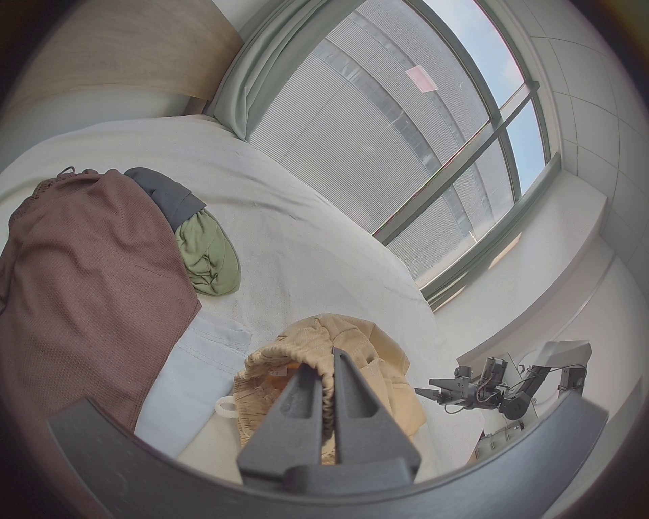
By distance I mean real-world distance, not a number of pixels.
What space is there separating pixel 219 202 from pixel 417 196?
4.904 ft

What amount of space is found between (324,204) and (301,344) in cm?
101.8

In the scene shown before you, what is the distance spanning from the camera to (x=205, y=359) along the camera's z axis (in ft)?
0.511

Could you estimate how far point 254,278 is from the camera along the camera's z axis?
0.298 m

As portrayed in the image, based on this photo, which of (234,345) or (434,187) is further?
(434,187)

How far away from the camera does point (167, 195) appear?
202 millimetres

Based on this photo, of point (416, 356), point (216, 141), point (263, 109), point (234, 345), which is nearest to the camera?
point (234, 345)

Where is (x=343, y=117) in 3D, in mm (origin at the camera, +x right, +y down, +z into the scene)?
(133, -948, 966)

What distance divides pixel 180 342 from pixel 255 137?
123.9cm

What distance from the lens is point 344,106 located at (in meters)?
0.918

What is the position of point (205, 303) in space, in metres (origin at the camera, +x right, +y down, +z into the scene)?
(-0.161, 0.060, 0.207)

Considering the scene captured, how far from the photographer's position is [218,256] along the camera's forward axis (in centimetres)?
23.3

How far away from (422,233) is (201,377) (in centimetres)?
177.0

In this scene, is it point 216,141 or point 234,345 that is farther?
point 216,141

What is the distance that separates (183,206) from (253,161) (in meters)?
0.594

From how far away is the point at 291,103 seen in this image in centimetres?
87.0

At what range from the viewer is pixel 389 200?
139.9cm

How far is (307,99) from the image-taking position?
86.7cm

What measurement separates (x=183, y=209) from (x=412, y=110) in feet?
4.935

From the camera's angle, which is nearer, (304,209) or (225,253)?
(225,253)

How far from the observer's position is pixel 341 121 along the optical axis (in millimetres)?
981

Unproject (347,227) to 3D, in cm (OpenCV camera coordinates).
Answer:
(13.4, -18.5, 100.1)

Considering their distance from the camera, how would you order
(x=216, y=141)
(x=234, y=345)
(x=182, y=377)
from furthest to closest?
1. (x=216, y=141)
2. (x=234, y=345)
3. (x=182, y=377)
